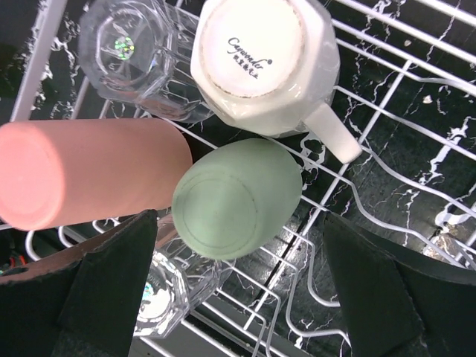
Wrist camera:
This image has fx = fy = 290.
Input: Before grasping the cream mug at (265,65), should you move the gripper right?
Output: Yes.
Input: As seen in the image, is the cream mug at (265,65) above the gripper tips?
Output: Yes.
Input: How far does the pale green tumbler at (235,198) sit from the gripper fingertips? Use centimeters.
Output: 1.1 cm.
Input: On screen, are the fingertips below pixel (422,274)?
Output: No.
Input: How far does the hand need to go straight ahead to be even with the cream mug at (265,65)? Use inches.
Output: 1.6 in.
